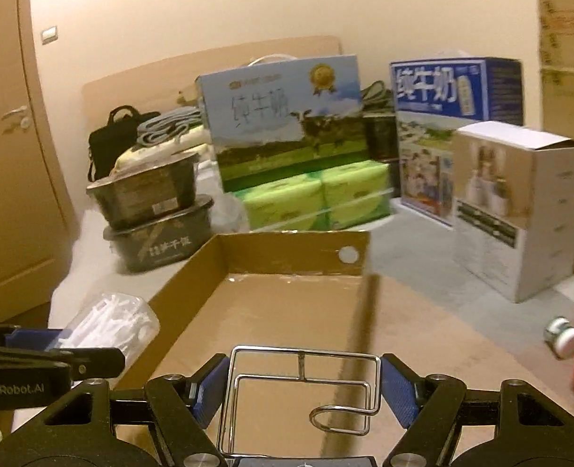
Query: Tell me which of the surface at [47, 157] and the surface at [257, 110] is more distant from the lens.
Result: The surface at [47, 157]
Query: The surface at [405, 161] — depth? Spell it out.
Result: Sixty-one centimetres
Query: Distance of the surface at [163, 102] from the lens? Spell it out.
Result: One hundred forty-four centimetres
